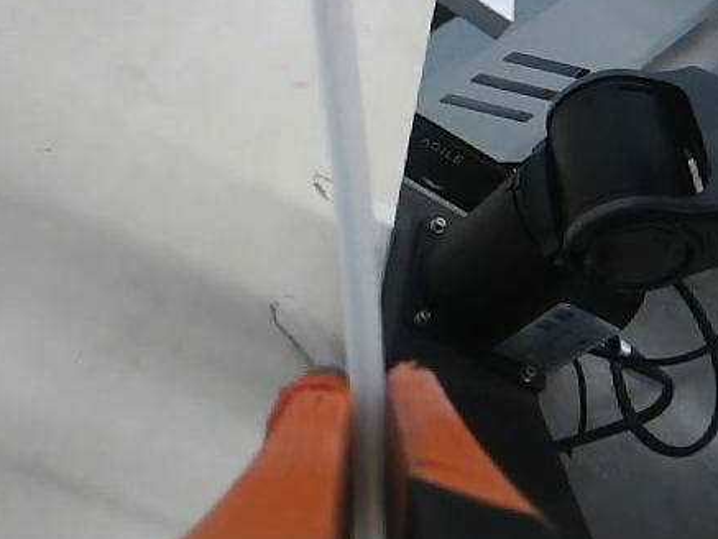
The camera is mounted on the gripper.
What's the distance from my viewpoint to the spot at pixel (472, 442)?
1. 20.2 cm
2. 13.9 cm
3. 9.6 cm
3

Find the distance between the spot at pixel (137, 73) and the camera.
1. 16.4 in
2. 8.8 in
1

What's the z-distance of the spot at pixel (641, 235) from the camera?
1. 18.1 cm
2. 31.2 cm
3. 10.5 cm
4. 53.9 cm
2

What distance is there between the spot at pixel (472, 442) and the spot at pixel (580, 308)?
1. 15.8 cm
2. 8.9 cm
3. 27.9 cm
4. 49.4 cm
3

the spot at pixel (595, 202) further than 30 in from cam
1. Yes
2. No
2

